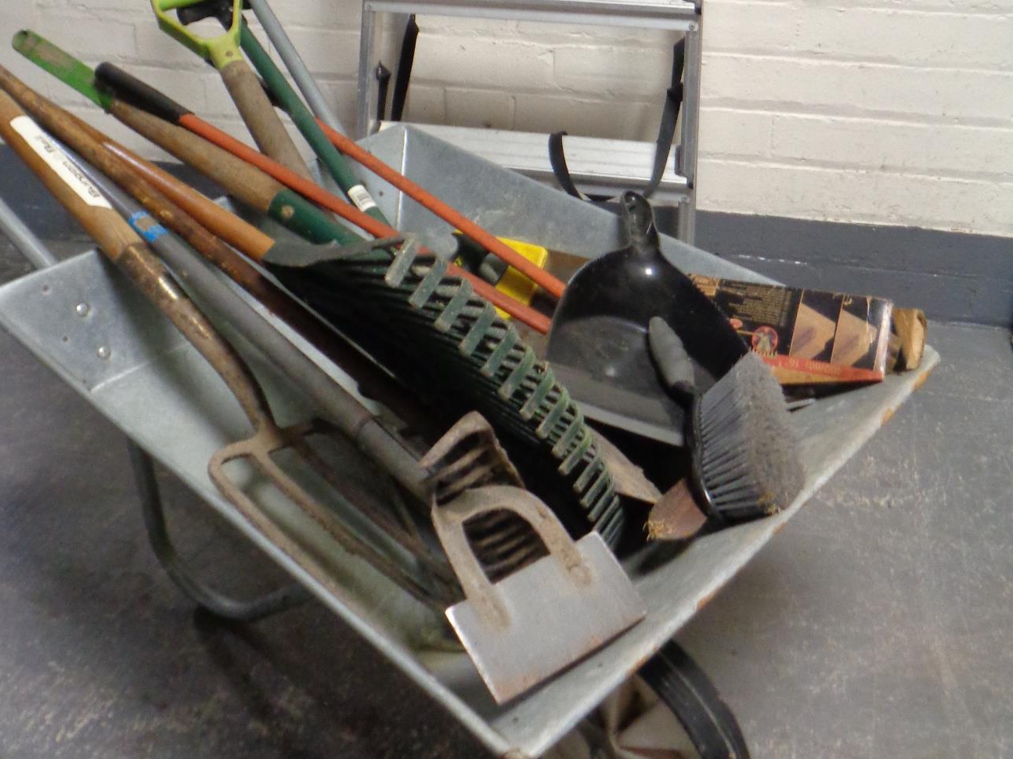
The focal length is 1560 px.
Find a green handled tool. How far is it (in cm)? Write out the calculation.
Pixel: (188, 147)
Edges: (16, 37), (351, 241)
Span in the image = √((351 - 16)² + (241 - 37)²) = 392 px
Real span ≈ 50.1 cm
Distance = focal length · real span / span in the image = 1560 · 50.1 / 392 = 199.4 cm
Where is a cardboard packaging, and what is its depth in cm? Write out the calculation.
Pixel: (819, 332)
Edges: (693, 282), (919, 354)
Span in the image = √((919 - 693)² + (354 - 282)²) = 237 px
Real span ≈ 27.9 cm
Distance = focal length · real span / span in the image = 1560 · 27.9 / 237 = 183.6 cm
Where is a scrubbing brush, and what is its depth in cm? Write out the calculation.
Pixel: (726, 441)
Edges: (659, 316), (742, 519)
Span in the image = √((742 - 659)² + (519 - 316)²) = 219 px
Real span ≈ 23.1 cm
Distance = focal length · real span / span in the image = 1560 · 23.1 / 219 = 164.5 cm
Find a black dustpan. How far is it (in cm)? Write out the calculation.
Pixel: (623, 322)
Edges: (632, 191), (636, 432)
Span in the image = √((636 - 632)² + (432 - 191)²) = 241 px
Real span ≈ 29.2 cm
Distance = focal length · real span / span in the image = 1560 · 29.2 / 241 = 189.0 cm
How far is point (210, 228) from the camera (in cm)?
189.3
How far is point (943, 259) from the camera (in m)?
2.750
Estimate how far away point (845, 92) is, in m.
2.675
